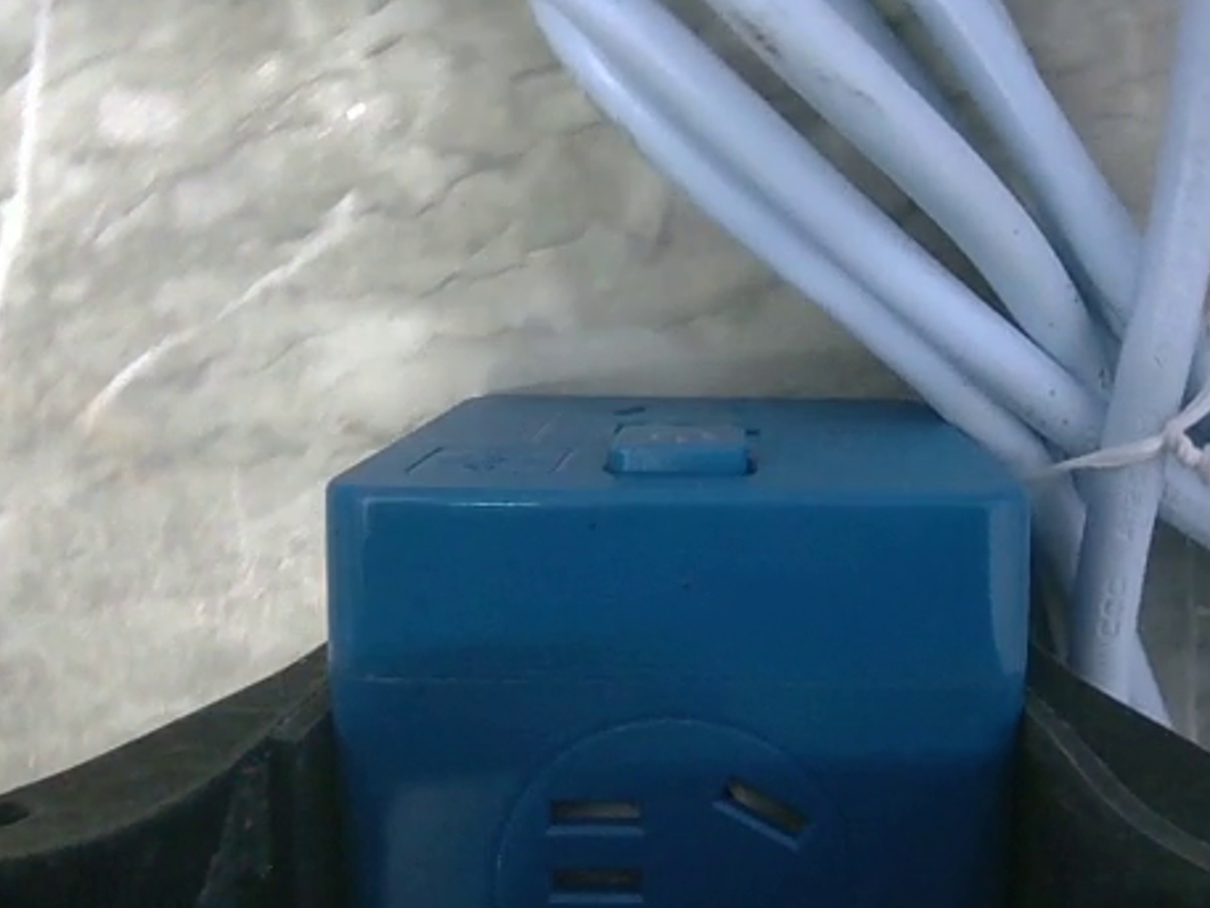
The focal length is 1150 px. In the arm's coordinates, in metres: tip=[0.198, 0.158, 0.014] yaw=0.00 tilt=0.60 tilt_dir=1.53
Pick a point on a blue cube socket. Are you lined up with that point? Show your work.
Blue cube socket: pixel (676, 596)
Going straight down, the gripper lands at: (696, 610)
Error right in the picture ≈ -0.001 m
Error up in the picture ≈ 0.023 m
Picture right, in the arm's axes = (cos(yaw), sin(yaw)) = (cos(0.00), sin(0.00)) = (1.000, 0.000)
Picture up, in the arm's axes = (-sin(yaw), cos(yaw)) = (0.000, 1.000)
Move = error right × picture right + error up × picture up = -0.001 × (1.000, 0.000) + 0.023 × (0.000, 1.000) = (-0.001, 0.023) m
Target = tip + move = (0.198, 0.158) + (-0.001, 0.023) = (0.197, 0.181) m
Length of the move = √((-0.001)² + 0.023²) = 0.023 m
Lined up (within 0.02 m)? 0.023 ≥ 0.02, so no
